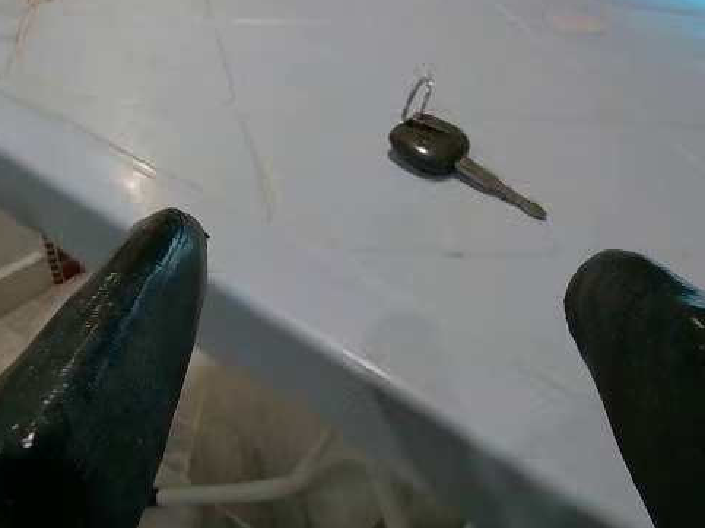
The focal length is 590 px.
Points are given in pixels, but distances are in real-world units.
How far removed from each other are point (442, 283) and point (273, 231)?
0.07 metres

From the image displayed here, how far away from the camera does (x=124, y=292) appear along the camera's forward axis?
0.240ft

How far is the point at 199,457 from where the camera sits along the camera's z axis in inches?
35.64

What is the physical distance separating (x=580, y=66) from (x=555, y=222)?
0.21 meters

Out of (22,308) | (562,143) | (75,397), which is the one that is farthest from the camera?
(22,308)

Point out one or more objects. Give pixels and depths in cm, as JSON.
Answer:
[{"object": "key", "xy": [438, 148], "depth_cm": 26.7}]

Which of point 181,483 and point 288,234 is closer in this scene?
point 288,234

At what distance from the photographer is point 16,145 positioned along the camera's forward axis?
0.25 metres

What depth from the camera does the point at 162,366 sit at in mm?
81

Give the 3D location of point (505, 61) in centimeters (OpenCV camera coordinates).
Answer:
(10.4, -13.8, 39.6)

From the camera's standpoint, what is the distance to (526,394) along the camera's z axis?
0.19m

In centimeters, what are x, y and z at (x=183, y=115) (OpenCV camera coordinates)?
(-8.3, -7.3, 28.4)

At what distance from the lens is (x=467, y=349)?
0.649 feet

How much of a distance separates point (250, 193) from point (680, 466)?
0.20m

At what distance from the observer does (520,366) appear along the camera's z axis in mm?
195

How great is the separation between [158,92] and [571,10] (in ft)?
1.25

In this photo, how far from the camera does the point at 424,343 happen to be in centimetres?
19.7

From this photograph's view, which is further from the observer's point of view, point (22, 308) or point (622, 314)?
point (22, 308)
